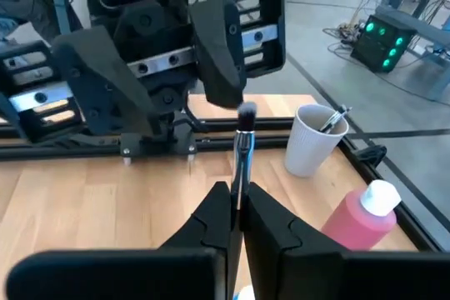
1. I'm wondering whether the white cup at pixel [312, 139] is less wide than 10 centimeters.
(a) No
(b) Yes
(b)
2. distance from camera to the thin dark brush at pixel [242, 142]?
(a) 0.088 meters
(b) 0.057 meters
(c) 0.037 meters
(a)
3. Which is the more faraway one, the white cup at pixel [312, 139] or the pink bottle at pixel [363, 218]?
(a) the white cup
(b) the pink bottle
(a)
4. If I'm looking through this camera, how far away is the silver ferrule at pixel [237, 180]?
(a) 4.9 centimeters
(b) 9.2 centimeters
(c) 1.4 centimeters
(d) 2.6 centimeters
(b)
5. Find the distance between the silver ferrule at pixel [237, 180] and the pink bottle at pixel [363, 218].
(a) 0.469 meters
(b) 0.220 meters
(b)
